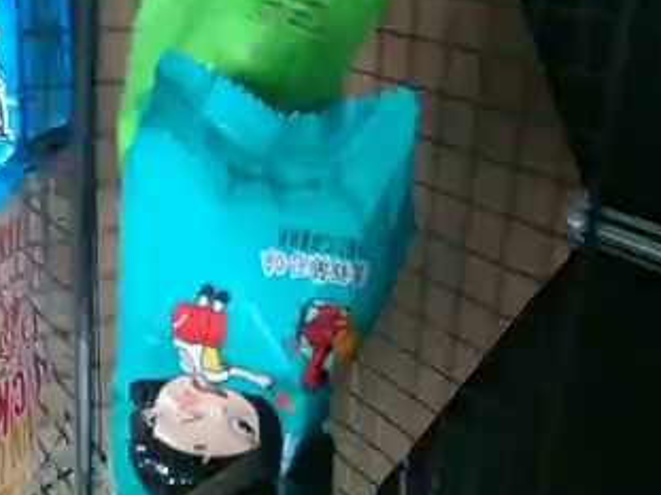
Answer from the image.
Relative to the surface at (309, 230), the surface at (502, 56) is further back by 26 inches.
Measured from the camera, the surface at (196, 232) is 6 inches away.
Between the teal chips packet at pixel (256, 306) and the surface at (625, 177), the one closer to the camera is the teal chips packet at pixel (256, 306).
Looking through the camera, the surface at (11, 372) is about 15 inches away.
In this image, the depth of the surface at (230, 117) is roughly 6 inches.
Judging by eye, the surface at (128, 20) is 22 inches from the camera.
